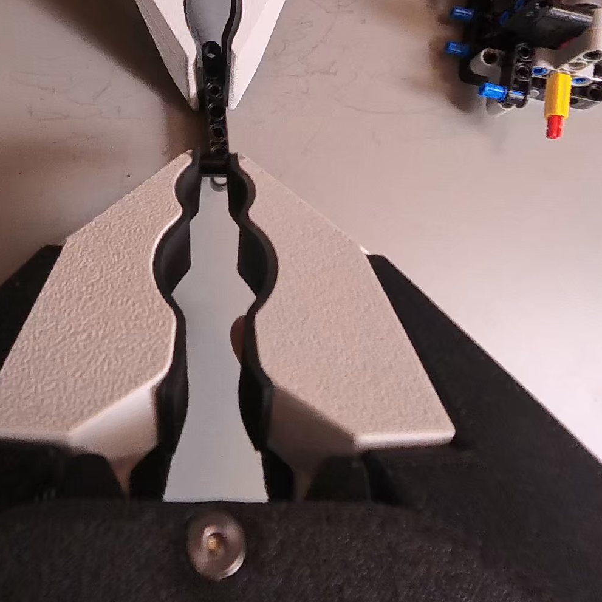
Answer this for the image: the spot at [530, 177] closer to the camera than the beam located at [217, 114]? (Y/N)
N
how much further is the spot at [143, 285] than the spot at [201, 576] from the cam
3.1 cm
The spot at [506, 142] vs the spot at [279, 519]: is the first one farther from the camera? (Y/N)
Y
